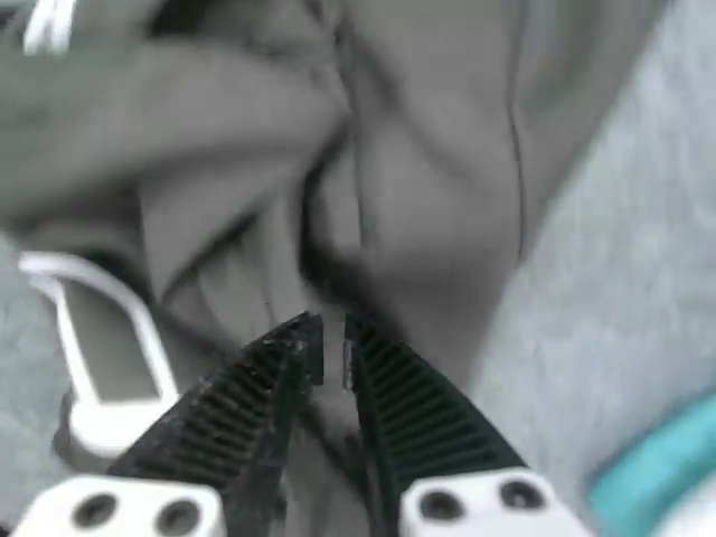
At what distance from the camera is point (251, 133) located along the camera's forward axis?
13.3 cm

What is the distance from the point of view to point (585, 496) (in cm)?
21.2

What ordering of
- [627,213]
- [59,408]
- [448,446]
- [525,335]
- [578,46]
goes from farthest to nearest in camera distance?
[59,408] → [525,335] → [627,213] → [578,46] → [448,446]

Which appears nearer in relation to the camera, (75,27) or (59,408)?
(75,27)

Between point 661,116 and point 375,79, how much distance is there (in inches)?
3.00

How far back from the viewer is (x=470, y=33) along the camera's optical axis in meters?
0.13

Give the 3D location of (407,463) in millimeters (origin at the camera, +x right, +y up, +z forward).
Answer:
(9, -34, 86)

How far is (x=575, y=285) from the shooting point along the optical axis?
0.16 m

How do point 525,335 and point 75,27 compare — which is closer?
point 75,27

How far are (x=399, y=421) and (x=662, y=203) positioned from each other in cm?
10.6

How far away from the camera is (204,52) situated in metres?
0.13

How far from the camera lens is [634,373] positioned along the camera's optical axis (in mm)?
178

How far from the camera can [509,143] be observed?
13.7cm

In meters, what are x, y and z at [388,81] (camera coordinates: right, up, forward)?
(0.009, 0.047, 0.132)

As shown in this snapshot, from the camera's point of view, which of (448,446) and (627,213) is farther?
(627,213)

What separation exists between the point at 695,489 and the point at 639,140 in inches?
4.60

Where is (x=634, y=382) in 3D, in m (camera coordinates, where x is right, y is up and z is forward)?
(0.100, -0.042, 0.180)

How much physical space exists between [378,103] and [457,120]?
2.1cm

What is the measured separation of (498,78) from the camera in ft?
0.43

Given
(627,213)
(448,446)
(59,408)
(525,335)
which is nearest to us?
(448,446)

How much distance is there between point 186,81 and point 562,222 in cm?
11.2

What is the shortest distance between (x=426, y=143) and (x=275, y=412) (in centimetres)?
8.0

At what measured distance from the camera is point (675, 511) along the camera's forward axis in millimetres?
164
